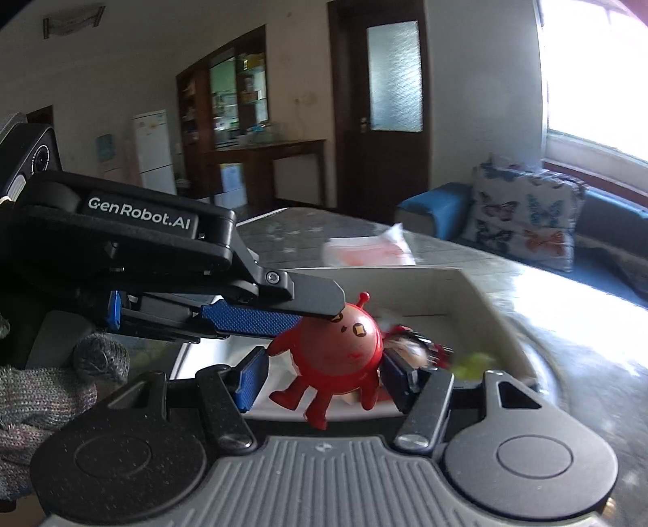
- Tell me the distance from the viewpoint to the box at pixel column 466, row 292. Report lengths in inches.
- 13.0 inches
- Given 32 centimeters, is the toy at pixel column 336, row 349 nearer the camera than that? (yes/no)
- yes
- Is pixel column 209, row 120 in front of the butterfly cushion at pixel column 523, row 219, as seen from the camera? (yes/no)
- no
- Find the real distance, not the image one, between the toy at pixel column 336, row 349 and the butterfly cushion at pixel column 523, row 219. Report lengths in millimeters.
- 1535 millimeters
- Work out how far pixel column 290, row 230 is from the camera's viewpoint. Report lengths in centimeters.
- 67.3 centimeters
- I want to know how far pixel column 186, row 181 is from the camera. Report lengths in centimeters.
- 432.3 centimeters
